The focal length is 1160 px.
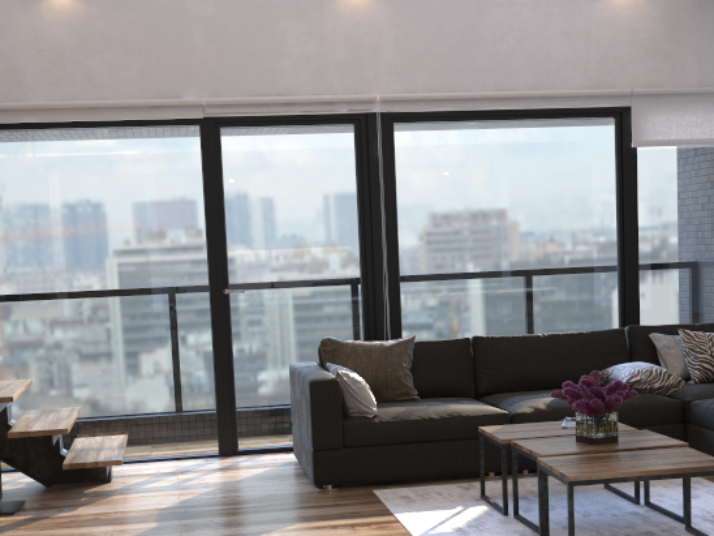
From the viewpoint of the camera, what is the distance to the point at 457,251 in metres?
7.30

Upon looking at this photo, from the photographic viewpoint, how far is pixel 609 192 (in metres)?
7.46

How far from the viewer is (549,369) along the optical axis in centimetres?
674

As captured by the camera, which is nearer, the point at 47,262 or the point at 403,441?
the point at 403,441

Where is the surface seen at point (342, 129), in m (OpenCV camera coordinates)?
(-0.09, -0.84, 7.17)

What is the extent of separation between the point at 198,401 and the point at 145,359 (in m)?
0.41

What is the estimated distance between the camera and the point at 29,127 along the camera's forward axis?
6838 mm

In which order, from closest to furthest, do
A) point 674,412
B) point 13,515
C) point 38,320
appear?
point 13,515 < point 674,412 < point 38,320

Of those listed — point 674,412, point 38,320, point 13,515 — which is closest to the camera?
point 13,515

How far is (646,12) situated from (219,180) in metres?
2.87

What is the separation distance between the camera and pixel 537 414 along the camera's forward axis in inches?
238

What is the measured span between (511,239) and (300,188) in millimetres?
1375

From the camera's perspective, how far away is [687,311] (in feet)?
24.8

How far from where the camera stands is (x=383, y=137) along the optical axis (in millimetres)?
7158

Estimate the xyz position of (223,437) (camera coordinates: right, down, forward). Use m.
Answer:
(-0.82, 1.04, 7.03)

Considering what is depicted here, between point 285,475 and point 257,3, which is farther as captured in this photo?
point 257,3

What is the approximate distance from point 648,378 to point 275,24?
300 cm

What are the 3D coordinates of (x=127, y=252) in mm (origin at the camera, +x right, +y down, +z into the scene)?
(-1374, -90, 6951)

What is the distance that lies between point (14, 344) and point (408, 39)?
2983 millimetres

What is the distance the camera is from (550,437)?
16.8 ft

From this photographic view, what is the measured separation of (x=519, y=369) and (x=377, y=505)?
1.59 metres

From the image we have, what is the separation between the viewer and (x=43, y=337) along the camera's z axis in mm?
6873

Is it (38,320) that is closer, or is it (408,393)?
(408,393)
